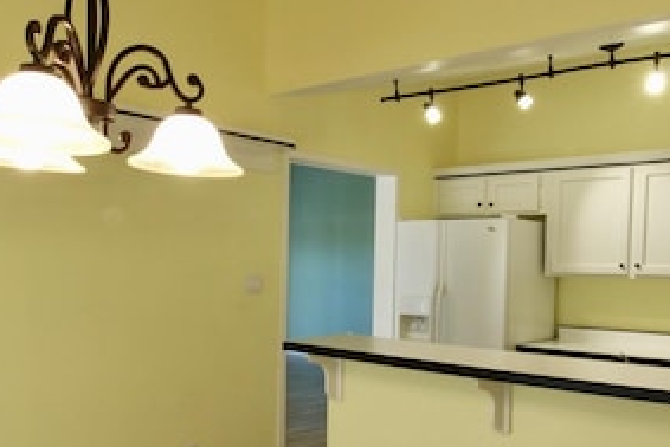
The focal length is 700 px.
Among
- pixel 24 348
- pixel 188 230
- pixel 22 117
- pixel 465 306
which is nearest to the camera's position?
pixel 22 117

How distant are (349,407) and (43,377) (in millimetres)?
1491

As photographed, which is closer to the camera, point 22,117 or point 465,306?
point 22,117

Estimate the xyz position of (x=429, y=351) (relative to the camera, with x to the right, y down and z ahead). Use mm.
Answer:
(396, 537, 2842)

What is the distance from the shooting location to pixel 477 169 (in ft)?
18.5

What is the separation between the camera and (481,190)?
5.60 meters

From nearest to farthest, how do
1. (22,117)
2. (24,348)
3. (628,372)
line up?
1. (22,117)
2. (628,372)
3. (24,348)

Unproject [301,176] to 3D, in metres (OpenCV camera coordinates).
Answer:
(-0.42, -0.59, 9.55)

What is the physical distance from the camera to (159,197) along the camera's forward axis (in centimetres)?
386

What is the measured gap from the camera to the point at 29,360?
3329mm

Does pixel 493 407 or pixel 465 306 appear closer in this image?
pixel 493 407

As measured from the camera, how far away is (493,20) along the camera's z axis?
3.20 m

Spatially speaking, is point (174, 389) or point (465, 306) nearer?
point (174, 389)

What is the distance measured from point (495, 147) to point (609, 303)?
5.25 feet

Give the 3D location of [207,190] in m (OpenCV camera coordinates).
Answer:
(-0.72, -0.17, 4.06)

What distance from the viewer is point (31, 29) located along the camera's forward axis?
1.89m

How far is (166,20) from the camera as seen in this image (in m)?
3.98

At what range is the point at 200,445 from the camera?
13.0ft

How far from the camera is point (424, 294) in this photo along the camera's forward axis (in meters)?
5.29

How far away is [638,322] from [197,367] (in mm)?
3172

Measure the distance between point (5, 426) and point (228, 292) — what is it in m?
1.40

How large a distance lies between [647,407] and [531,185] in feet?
10.7

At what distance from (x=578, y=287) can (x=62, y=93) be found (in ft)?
14.6
